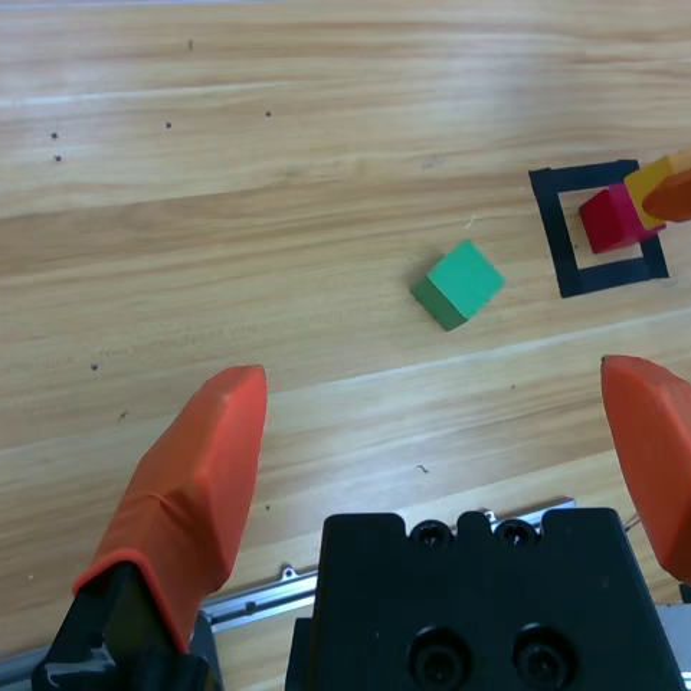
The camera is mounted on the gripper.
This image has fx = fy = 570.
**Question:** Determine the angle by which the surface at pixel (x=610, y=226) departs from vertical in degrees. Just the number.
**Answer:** 1

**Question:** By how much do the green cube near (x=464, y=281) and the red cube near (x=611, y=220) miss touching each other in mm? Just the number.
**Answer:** 103

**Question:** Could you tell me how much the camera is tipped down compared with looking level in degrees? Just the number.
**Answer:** 77

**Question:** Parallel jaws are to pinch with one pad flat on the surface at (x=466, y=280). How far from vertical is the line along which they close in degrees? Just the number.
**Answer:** 1

